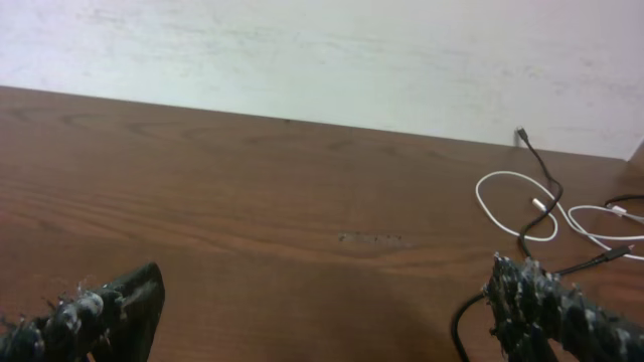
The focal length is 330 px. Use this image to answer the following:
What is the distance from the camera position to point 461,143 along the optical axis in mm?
605

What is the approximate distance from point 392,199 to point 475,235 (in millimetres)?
106

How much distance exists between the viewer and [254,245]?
33.5 cm

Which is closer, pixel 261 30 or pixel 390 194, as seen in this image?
pixel 390 194

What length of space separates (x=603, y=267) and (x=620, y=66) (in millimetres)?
381

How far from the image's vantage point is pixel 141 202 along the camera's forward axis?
0.375 m

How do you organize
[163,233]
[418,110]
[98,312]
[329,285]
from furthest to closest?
[418,110] > [163,233] > [329,285] > [98,312]

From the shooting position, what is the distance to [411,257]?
341 millimetres

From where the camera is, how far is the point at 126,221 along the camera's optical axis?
1.134 ft

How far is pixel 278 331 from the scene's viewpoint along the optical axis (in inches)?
10.19

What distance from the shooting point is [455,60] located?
0.546 meters

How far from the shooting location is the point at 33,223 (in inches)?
12.98

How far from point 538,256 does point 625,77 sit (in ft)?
1.351

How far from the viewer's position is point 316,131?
1.923 ft

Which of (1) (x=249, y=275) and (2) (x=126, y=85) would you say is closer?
(1) (x=249, y=275)

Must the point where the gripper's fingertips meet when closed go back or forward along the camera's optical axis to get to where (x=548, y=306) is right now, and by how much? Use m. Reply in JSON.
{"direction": "back", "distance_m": 0.022}

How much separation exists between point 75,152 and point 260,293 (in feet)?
1.173

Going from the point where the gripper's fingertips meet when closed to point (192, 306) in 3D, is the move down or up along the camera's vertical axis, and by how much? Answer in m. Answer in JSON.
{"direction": "down", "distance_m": 0.071}

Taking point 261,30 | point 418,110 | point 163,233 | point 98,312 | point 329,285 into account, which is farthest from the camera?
point 418,110

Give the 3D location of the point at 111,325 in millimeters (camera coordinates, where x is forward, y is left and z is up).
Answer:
(72, 46, -32)

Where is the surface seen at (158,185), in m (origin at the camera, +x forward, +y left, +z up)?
(0.404, 0.199, -0.007)

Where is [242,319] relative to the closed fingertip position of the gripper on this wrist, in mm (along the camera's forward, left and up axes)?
(169, 62, -79)

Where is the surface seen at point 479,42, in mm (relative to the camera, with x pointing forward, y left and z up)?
(529, -262, 223)

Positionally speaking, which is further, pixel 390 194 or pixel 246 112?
pixel 246 112

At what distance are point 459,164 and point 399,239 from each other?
0.779 feet

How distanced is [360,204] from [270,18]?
344mm

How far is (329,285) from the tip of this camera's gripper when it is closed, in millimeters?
217
